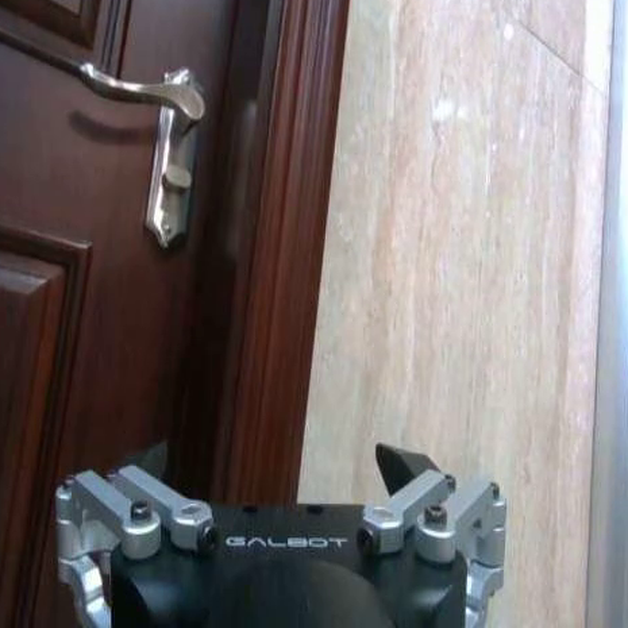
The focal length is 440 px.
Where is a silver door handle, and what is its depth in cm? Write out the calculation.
Pixel: (180, 97)
Edge pixels: (79, 68), (205, 110)
Span in pixels = sqrt((205 - 79)^2 + (110 - 68)^2) = 133 px
Physical span: about 11.7 cm
Distance = focal length * physical span / span in pixels = 440 * 11.7 / 133 = 38.7 cm
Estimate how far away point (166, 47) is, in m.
0.46
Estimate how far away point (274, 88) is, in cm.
40.4
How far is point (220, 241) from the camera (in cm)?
43.8
